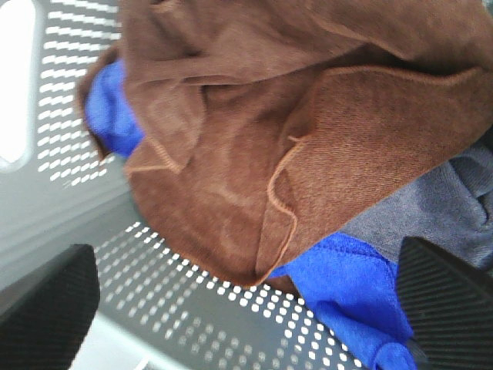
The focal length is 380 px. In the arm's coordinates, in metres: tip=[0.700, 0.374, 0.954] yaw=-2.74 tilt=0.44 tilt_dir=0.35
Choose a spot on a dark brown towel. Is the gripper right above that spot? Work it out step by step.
Dark brown towel: at (254, 138)
Spot straight below the gripper: (341, 145)
Offset right in the image ≈ -0.062 m
Offset up in the image ≈ -0.002 m
Image right, in the arm's axes = (cos(yaw), sin(yaw)) = (cos(-2.74), sin(-2.74)) = (-0.920, -0.391)
Image up, in the arm's axes = (-sin(yaw), cos(yaw)) = (0.391, -0.920)
Move = offset right × image right + offset up × image up = -0.062 × (-0.920, -0.391) + (-0.002) × (0.391, -0.920) = (0.056, 0.026) m
Target = tip + move = (0.700, 0.374) + (0.056, 0.026) = (0.756, 0.400) m
Distance to move = √(0.056² + 0.026²) = 0.062 m
Lined up (within 0.02 m)? 0.062 ≥ 0.02, so no
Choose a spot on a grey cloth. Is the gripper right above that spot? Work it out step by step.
Grey cloth: at (431, 208)
Spot straight below the gripper: (341, 145)
Offset right in the image ≈ 0.062 m
Offset up in the image ≈ -0.036 m
Image right, in the arm's axes = (cos(yaw), sin(yaw)) = (cos(-2.74), sin(-2.74)) = (-0.920, -0.391)
Image up, in the arm's axes = (-sin(yaw), cos(yaw)) = (0.391, -0.920)
Move = offset right × image right + offset up × image up = 0.062 × (-0.920, -0.391) + (-0.036) × (0.391, -0.920) = (-0.071, 0.009) m
Target = tip + move = (0.700, 0.374) + (-0.071, 0.009) = (0.629, 0.383) m
Distance to move = √((-0.071)² + 0.009²) = 0.072 m
Lined up (within 0.02 m)? 0.072 ≥ 0.02, so no
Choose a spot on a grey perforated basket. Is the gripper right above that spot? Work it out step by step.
Grey perforated basket: at (192, 308)
Spot straight below the gripper: (341, 145)
Offset right in the image ≈ -0.086 m
Offset up in the image ≈ -0.122 m
Image right, in the arm's axes = (cos(yaw), sin(yaw)) = (cos(-2.74), sin(-2.74)) = (-0.920, -0.391)
Image up, in the arm's axes = (-sin(yaw), cos(yaw)) = (0.391, -0.920)
Move = offset right × image right + offset up × image up = -0.086 × (-0.920, -0.391) + (-0.122) × (0.391, -0.920) = (0.031, 0.146) m
Target = tip + move = (0.700, 0.374) + (0.031, 0.146) = (0.731, 0.520) m
Distance to move = √(0.031² + 0.146²) = 0.149 m
Lined up (within 0.02 m)? 0.149 ≥ 0.02, so no
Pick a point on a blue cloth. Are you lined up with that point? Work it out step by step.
Blue cloth: at (347, 285)
Spot straight below the gripper: (341, 145)
Offset right in the image ≈ 0.015 m
Offset up in the image ≈ -0.104 m
Image right, in the arm's axes = (cos(yaw), sin(yaw)) = (cos(-2.74), sin(-2.74)) = (-0.920, -0.391)
Image up, in the arm's axes = (-sin(yaw), cos(yaw)) = (0.391, -0.920)
Move = offset right × image right + offset up × image up = 0.015 × (-0.920, -0.391) + (-0.104) × (0.391, -0.920) = (-0.054, 0.090) m
Target = tip + move = (0.700, 0.374) + (-0.054, 0.090) = (0.646, 0.464) m
Distance to move = √((-0.054)² + 0.090²) = 0.105 m
Lined up (within 0.02 m)? 0.105 ≥ 0.02, so no
